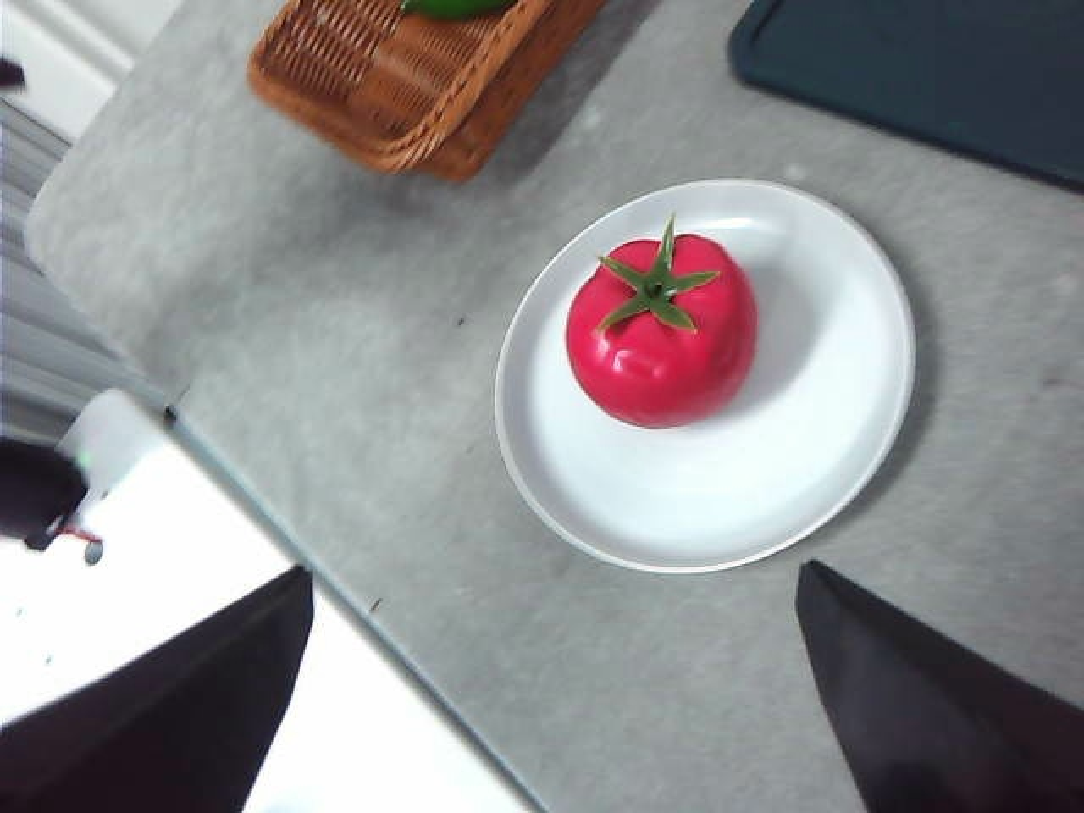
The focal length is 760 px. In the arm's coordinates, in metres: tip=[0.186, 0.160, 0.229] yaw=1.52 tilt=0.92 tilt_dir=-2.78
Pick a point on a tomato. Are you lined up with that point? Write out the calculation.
Tomato: pixel (663, 334)
Where the gripper would land, going straight down: (802, 695)
Gap right in the picture ~ -0.022 m
Gap up in the picture ~ 0.125 m
Picture right, in the arm's axes = (cos(yaw), sin(yaw)) = (cos(1.52), sin(1.52)) = (0.051, 0.999)
Picture up, in the arm's axes = (-sin(yaw), cos(yaw)) = (-0.999, 0.051)
Move = gap right * picture right + gap up * picture up = -0.022 * (0.051, 0.999) + 0.125 * (-0.999, 0.051) = (-0.126, -0.016) m
Goal = tip + move = (0.186, 0.160) + (-0.126, -0.016) = (0.060, 0.144) m
Distance to move = sqrt((-0.126)**2 + (-0.016)**2) = 0.127 m
Lined up (within 0.02 m)? 0.127 >= 0.02, so no
